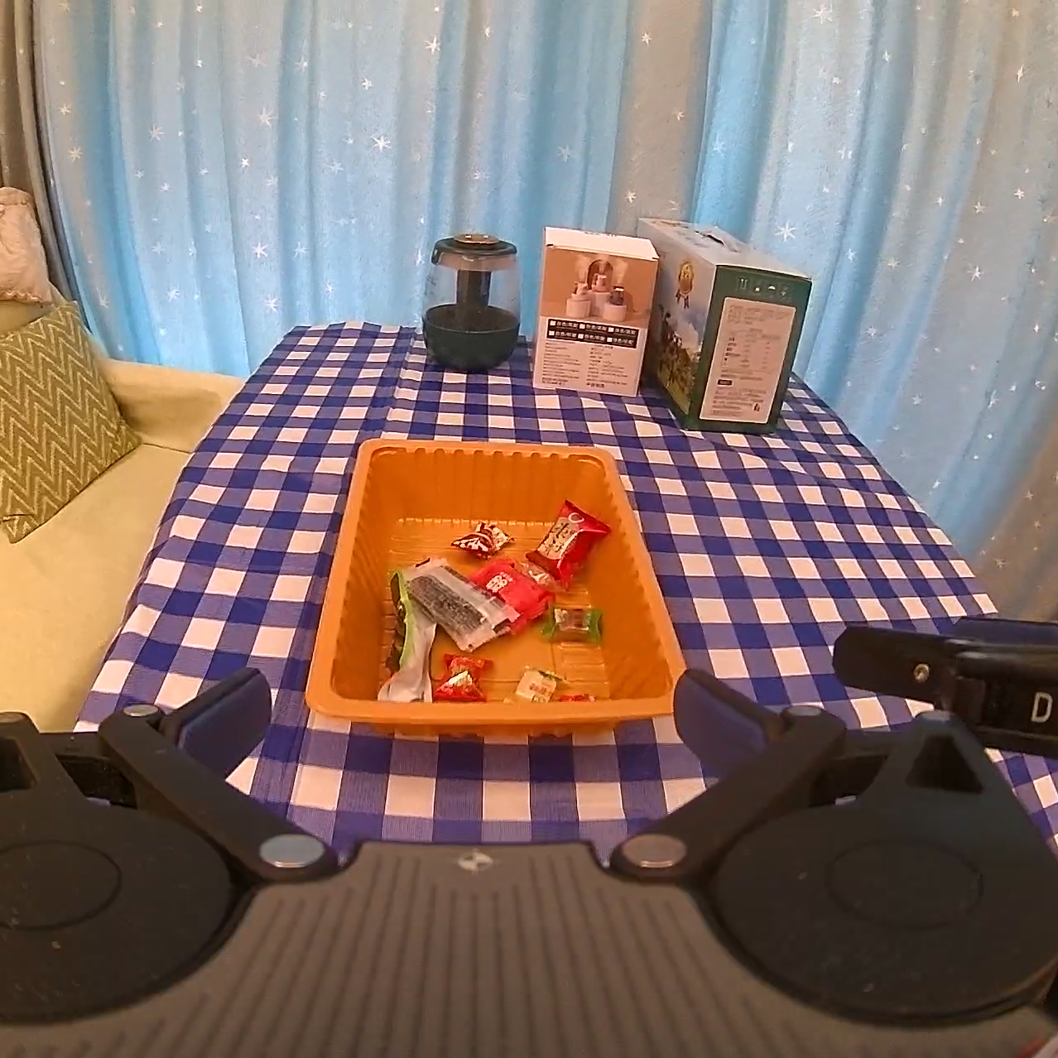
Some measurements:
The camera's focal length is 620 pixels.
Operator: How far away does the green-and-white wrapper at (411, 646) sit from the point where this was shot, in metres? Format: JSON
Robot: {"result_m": 0.396}
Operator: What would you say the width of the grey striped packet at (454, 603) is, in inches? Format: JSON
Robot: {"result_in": 1.5}
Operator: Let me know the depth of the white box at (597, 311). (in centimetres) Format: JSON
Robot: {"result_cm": 69.1}
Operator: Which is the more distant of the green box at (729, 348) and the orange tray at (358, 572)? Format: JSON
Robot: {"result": "green box"}
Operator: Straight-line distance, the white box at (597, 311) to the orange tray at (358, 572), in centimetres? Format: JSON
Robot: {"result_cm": 45.6}
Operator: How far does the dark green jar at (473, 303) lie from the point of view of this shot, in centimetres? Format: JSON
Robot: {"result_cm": 75.7}
